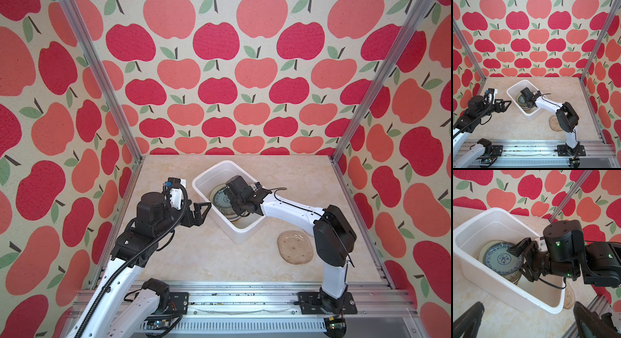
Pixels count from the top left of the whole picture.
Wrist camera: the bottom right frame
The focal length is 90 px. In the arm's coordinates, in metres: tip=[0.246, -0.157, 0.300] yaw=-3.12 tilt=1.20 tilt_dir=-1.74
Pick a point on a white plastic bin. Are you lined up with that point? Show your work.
White plastic bin: at (453, 238)
Where the gripper would land, going straight down: (486, 327)
Error right in the image ≈ -0.129 m
Error up in the image ≈ 0.137 m
Image right, in the arm's axes = (cos(yaw), sin(yaw)) = (cos(-3.12), sin(-3.12)) = (-1.000, -0.022)
Image up, in the arm's axes = (-sin(yaw), cos(yaw)) = (0.022, -1.000)
Move = error right · image right + error up · image up = -0.129 · (-1.000, -0.022) + 0.137 · (0.022, -1.000) = (0.132, -0.134) m
New position = tip + move = (0.246, -0.157) + (0.132, -0.134) = (0.378, -0.291) m
Length of the move = √(0.132² + (-0.134)²) = 0.188 m
Lined up (within 0.02 m)? 0.188 ≥ 0.02, so no
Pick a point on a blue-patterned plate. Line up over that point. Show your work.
Blue-patterned plate: at (501, 258)
Where the gripper would land, going straight down: (486, 327)
Error right in the image ≈ -0.002 m
Error up in the image ≈ 0.208 m
Image right, in the arm's axes = (cos(yaw), sin(yaw)) = (cos(-3.12), sin(-3.12)) = (-1.000, -0.022)
Image up, in the arm's axes = (-sin(yaw), cos(yaw)) = (0.022, -1.000)
Move = error right · image right + error up · image up = -0.002 · (-1.000, -0.022) + 0.208 · (0.022, -1.000) = (0.007, -0.208) m
New position = tip + move = (0.246, -0.157) + (0.007, -0.208) = (0.253, -0.365) m
Length of the move = √(0.007² + (-0.208)²) = 0.208 m
Lined up already (within 0.02 m)? 0.208 ≥ 0.02, so no
